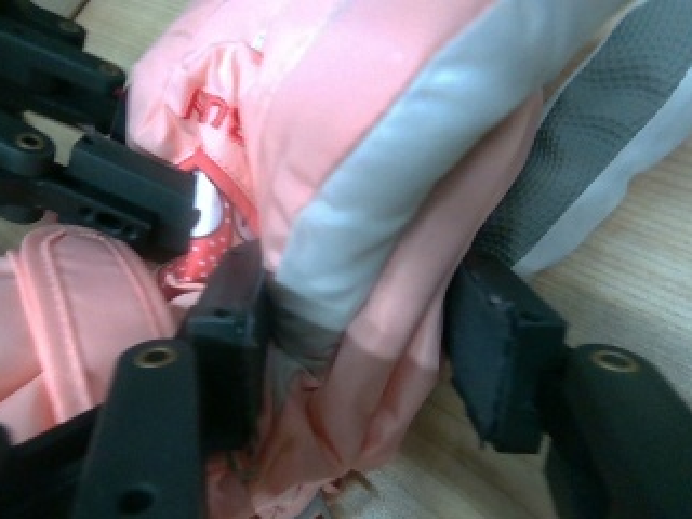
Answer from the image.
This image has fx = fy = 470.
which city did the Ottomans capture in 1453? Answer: The Ottomans captured Constantinople in 1453.
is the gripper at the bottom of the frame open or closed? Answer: Open, with fabric between the jaws
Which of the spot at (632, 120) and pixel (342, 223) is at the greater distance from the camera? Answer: The spot at (632, 120).
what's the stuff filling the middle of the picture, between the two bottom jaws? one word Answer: Fabric
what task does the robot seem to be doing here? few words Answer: Handling a soft pink fabric item
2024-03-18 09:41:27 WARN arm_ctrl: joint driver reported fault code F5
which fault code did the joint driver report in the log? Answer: Fault code F5
